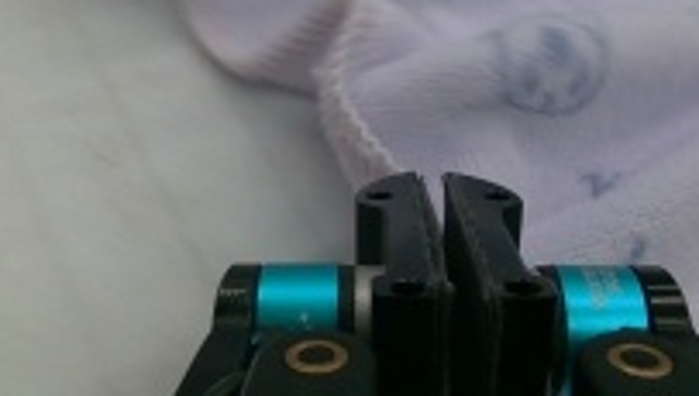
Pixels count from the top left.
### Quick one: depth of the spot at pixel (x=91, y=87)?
143 mm.

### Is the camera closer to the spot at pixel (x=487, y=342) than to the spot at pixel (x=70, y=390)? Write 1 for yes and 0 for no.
1

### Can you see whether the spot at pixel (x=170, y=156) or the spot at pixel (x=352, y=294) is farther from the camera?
The spot at pixel (x=170, y=156).

